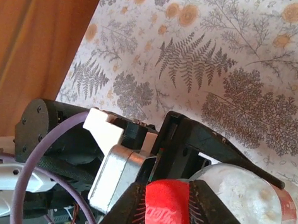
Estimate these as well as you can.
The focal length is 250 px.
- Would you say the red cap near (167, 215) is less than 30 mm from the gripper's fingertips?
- Yes
